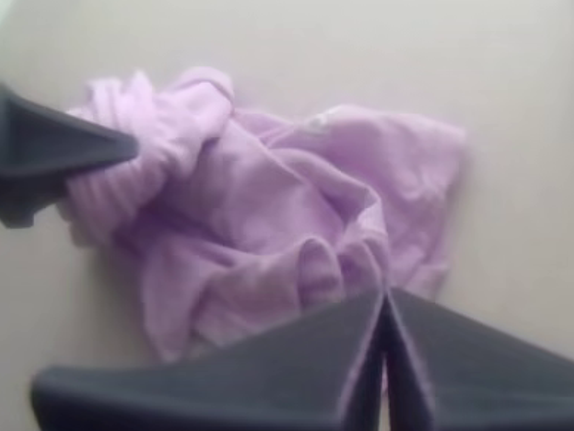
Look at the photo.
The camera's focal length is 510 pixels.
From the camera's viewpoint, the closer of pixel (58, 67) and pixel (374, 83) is pixel (374, 83).
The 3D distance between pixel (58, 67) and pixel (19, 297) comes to 10.7 in.
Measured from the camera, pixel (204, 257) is 12.4 in away.
